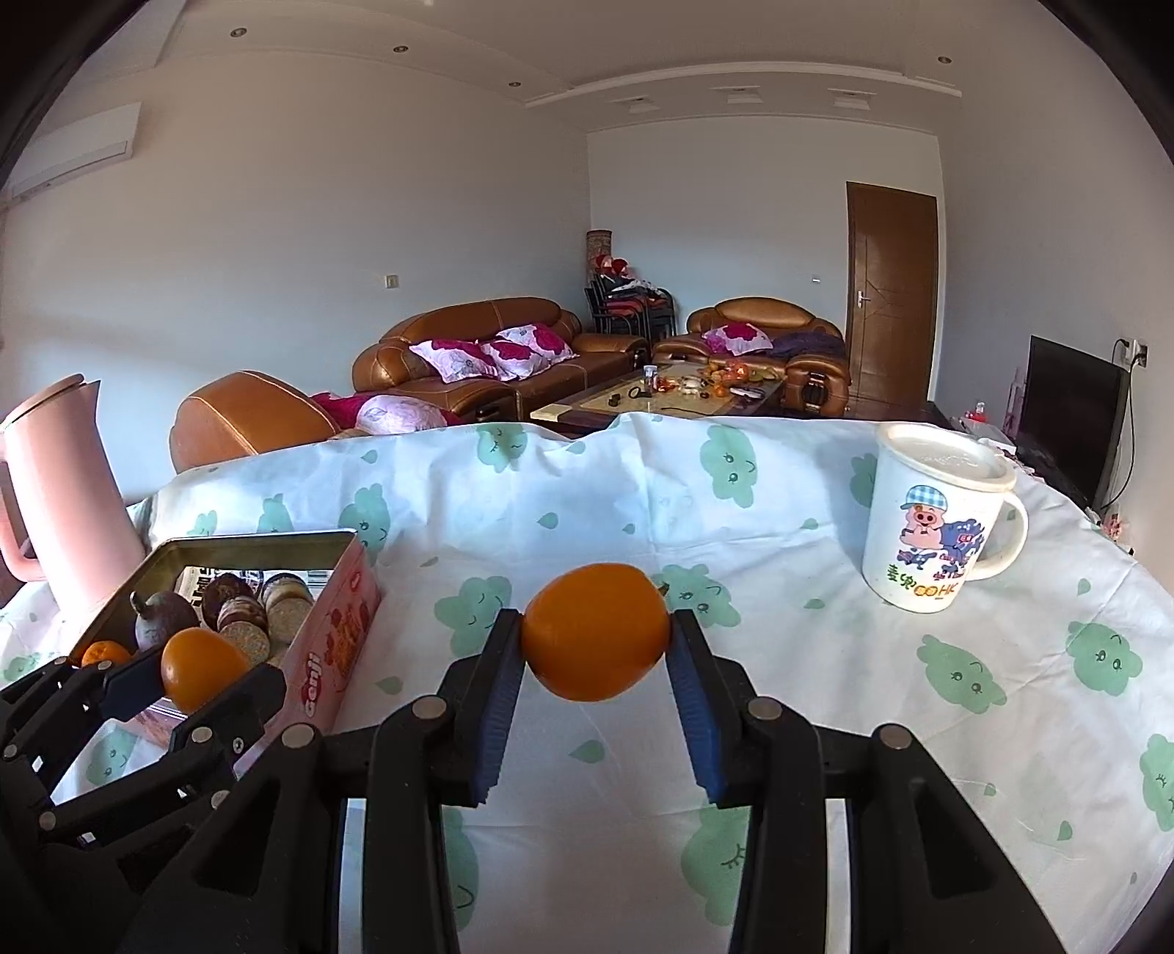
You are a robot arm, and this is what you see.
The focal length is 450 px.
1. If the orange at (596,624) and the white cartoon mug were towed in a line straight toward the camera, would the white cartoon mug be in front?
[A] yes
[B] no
[B]
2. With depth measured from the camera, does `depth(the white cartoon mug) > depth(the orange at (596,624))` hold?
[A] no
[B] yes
[B]
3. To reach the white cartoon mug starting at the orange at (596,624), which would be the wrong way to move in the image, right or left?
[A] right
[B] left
[B]
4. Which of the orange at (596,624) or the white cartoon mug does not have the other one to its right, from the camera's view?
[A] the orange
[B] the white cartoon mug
[B]
